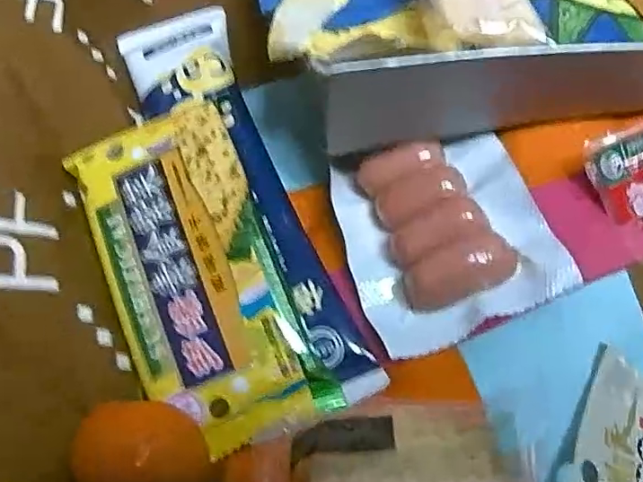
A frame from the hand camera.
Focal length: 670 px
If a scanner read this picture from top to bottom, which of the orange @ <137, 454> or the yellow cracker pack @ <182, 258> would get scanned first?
The yellow cracker pack.
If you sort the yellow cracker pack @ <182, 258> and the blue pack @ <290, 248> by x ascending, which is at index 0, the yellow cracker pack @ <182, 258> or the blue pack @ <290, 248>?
The yellow cracker pack.
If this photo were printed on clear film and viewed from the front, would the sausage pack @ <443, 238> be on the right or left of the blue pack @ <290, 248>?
Right.
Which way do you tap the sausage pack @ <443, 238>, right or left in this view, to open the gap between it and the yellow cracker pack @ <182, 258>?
Right.
